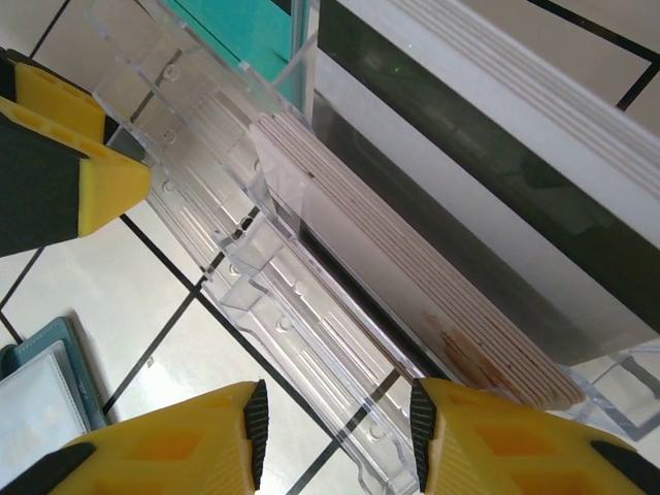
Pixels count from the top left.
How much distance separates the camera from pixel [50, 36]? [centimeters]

26.1 cm, roughly.

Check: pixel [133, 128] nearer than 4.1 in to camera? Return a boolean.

False

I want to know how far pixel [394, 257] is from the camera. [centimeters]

I'd say 8.9 cm.

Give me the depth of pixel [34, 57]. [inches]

It's 10.4 in away.

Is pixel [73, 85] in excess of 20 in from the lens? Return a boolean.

False

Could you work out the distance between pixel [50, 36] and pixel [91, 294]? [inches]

6.8 in or so.

